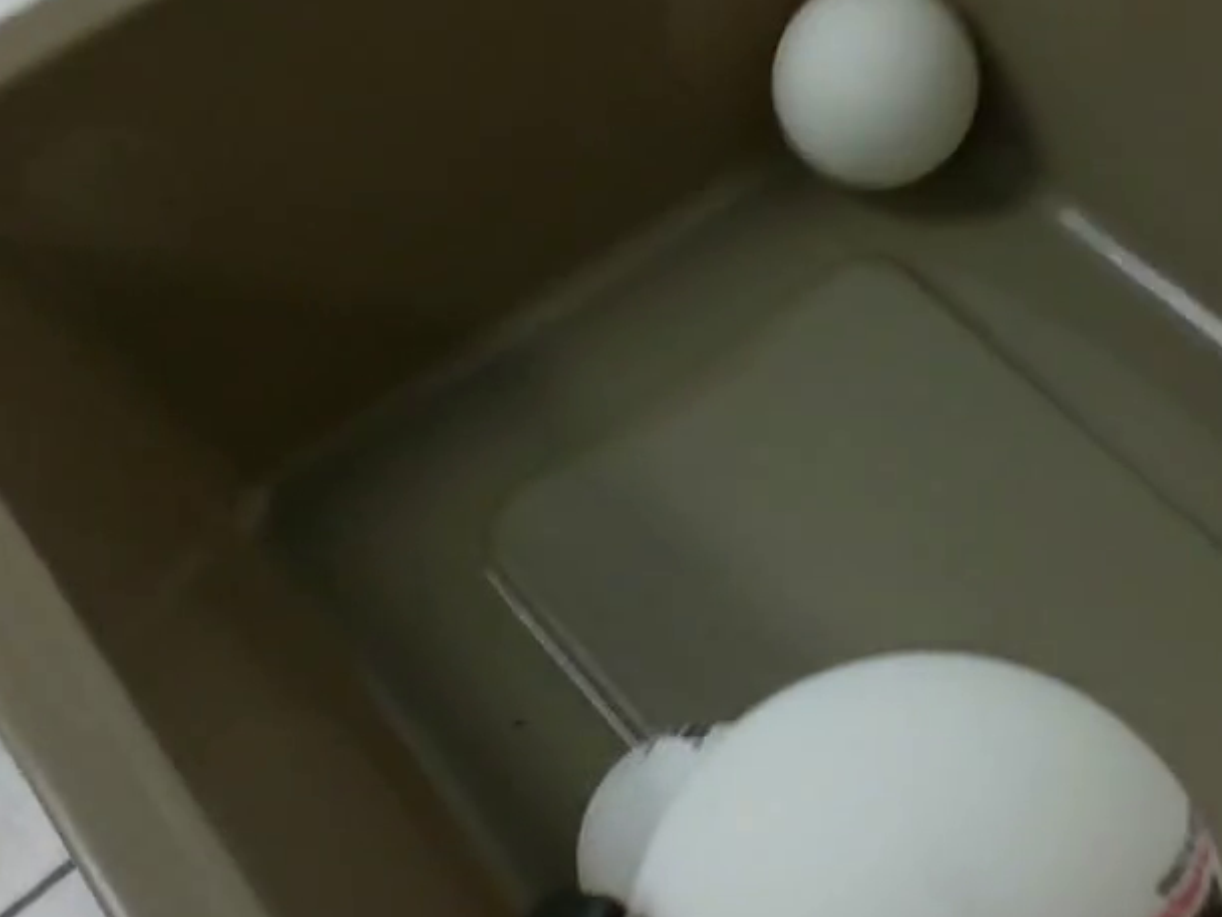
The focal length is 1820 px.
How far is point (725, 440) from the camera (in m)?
0.348
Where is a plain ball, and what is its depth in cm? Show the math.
Pixel: (873, 69)
Edges: (773, 81), (978, 81)
Span in pixels = 978 - 773 = 205 px
Real span ~ 4.2 cm
Distance from the camera = focal length * real span / span in pixels = 1820 * 4.2 / 205 = 37.3 cm
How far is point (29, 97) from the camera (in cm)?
29.0
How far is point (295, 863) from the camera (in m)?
0.218
